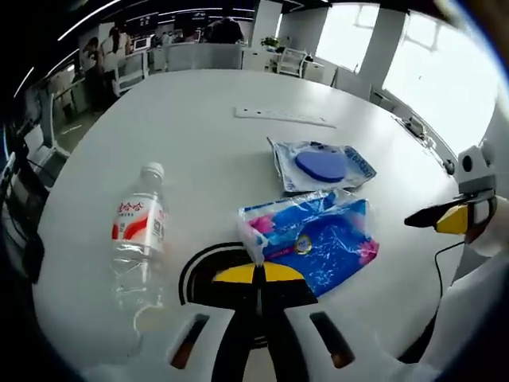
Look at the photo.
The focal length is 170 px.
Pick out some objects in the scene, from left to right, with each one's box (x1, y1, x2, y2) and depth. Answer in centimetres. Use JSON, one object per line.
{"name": "clear plastic bottle", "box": [111, 162, 167, 315], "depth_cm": 11.4}
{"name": "white power strip", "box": [235, 107, 336, 128], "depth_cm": 37.7}
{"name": "wet wipes pack", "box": [267, 138, 376, 193], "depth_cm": 27.2}
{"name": "white chair", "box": [277, 48, 307, 78], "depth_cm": 240.1}
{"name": "white chair", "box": [334, 68, 371, 101], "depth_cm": 106.8}

